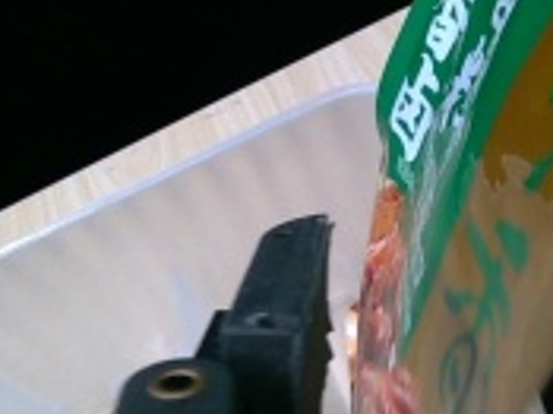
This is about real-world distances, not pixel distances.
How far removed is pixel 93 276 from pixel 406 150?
0.12 metres

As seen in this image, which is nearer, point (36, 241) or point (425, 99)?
point (425, 99)

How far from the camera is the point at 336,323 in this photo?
272 millimetres

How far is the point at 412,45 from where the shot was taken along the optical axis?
7.26 inches

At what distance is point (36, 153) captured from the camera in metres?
0.87

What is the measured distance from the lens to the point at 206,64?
2.869ft

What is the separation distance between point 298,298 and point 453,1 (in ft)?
0.36

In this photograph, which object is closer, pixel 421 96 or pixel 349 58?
pixel 421 96

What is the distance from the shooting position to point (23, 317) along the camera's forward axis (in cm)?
24.6

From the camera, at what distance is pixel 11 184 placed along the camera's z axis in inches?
34.84

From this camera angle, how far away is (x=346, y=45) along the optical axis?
39.4 centimetres

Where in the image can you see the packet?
(516, 159)

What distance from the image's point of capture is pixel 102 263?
0.24m

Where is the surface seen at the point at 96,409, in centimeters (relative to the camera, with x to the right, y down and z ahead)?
(-7.1, 8.1, 28.5)

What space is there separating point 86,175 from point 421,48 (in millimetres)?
265

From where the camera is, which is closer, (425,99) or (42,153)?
(425,99)

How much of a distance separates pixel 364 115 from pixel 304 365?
0.535 feet

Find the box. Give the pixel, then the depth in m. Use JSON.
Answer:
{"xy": [90, 286], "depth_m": 0.246}

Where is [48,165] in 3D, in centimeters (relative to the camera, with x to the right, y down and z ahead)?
(-27.6, -5.0, 88.8)
